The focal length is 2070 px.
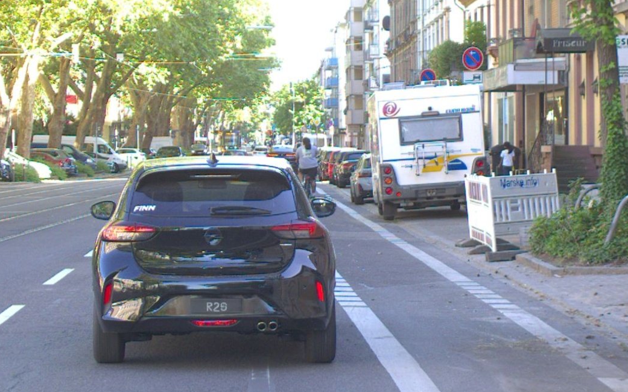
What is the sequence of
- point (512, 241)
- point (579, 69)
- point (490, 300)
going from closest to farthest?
point (490, 300) < point (512, 241) < point (579, 69)

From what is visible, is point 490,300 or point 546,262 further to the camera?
point 546,262

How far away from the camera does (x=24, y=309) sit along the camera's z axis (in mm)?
19226

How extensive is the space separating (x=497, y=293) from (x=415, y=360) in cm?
683

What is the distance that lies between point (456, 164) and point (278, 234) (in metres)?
30.1

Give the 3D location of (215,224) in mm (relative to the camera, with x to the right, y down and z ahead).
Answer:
(-648, 184, 13597)

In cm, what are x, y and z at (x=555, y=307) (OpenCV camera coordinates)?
(234, 108, 2012)

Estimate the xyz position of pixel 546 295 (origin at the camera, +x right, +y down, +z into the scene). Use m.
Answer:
(2.46, 1.04, 22.01)

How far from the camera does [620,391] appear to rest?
1337 centimetres

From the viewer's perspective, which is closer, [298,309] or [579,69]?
[298,309]

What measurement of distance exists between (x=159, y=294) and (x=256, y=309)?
2.09ft

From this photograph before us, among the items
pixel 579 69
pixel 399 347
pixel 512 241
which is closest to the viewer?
pixel 399 347

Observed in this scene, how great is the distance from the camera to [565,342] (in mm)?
16501

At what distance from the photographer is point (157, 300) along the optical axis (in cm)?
1358

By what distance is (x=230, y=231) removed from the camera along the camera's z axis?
44.6 feet

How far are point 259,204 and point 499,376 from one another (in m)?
2.01

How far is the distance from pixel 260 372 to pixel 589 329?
4577 millimetres

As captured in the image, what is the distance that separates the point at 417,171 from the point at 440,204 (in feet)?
3.04

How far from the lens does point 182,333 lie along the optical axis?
44.4 feet

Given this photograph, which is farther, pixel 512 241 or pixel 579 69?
pixel 579 69

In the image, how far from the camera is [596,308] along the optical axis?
19746mm

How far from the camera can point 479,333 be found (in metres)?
17.2

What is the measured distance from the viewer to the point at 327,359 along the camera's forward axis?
14.0 meters
